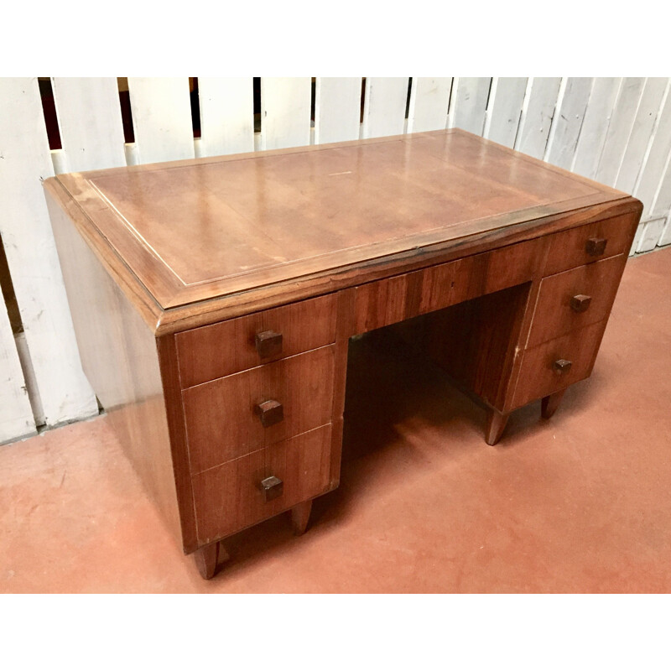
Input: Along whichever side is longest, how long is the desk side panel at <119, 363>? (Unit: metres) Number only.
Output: 0.84
